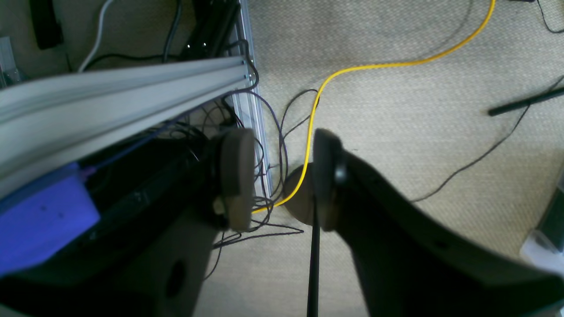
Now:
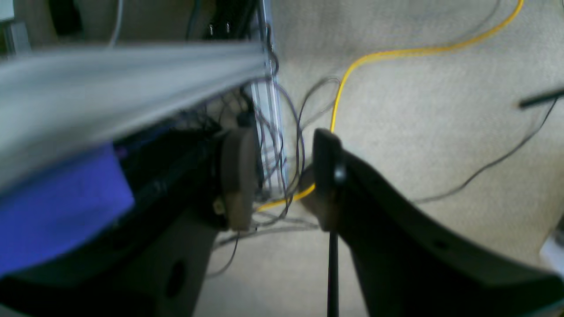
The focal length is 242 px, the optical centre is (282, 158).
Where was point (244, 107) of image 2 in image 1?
[227, 117]
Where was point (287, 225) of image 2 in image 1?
[272, 230]
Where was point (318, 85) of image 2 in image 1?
[298, 95]
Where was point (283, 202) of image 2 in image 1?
[266, 208]
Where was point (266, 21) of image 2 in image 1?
[245, 37]
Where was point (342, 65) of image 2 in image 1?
[320, 78]
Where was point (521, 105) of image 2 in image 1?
[490, 113]
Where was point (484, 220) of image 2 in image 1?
[460, 221]
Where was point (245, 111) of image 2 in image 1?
[228, 120]
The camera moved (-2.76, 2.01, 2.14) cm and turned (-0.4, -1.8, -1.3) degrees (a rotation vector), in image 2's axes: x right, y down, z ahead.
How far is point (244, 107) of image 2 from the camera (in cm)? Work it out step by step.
Match in image 1: (227, 117)
Lens distortion: small
Corrected for the turn = (227, 117) rotated by (0.4, 1.8, 1.3) degrees = (236, 114)
Shift in x = 236 - 244 = -8 px, too small to triangulate
Estimated depth ≈ 72.7 cm
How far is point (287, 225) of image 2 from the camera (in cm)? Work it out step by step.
Match in image 1: (272, 230)
Lens distortion: small
Corrected for the turn = (272, 230) rotated by (0.4, 1.8, 1.3) degrees = (278, 228)
Shift in x = 278 - 287 = -9 px, too small to triangulate
Estimated depth ≈ 90.5 cm
